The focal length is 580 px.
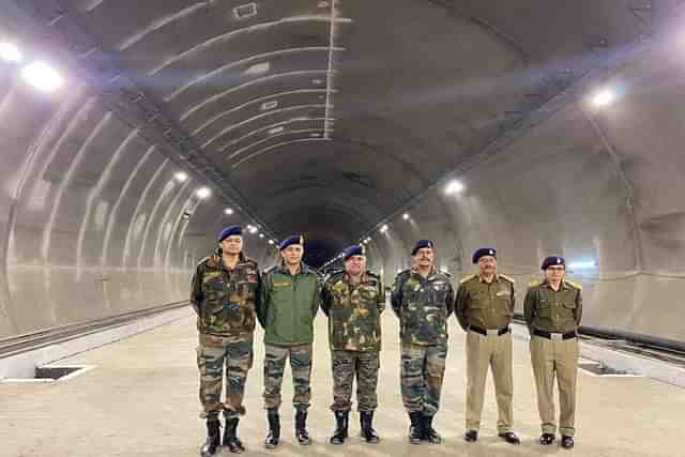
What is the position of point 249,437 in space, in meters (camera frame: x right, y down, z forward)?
(-0.80, 1.80, 4.97)

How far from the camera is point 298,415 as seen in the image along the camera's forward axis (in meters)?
4.88

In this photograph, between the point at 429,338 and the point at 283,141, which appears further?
the point at 283,141

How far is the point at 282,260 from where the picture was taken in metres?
5.23

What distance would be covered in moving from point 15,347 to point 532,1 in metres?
8.65

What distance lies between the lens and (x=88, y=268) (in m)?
12.7

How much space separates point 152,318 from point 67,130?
607 cm

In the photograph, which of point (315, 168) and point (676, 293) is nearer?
point (676, 293)

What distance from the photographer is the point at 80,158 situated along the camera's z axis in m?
10.6

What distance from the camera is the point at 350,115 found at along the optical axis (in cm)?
1469

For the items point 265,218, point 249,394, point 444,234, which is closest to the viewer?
point 249,394

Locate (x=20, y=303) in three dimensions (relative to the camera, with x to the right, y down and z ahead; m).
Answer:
(-5.39, 1.26, 9.64)

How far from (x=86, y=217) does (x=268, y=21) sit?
5.89m

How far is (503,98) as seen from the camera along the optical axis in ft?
35.5

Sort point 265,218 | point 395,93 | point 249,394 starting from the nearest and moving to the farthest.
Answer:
point 249,394 < point 395,93 < point 265,218

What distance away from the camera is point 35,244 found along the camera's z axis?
1020cm

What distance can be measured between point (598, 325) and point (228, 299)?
909cm

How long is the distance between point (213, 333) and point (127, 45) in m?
5.38

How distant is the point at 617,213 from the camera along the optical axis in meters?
11.0

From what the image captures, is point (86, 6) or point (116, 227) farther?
point (116, 227)

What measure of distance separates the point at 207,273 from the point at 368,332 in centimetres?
146

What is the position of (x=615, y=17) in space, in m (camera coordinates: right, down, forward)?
(3.39, -2.61, 7.12)

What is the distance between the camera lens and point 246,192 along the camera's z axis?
73.5 feet
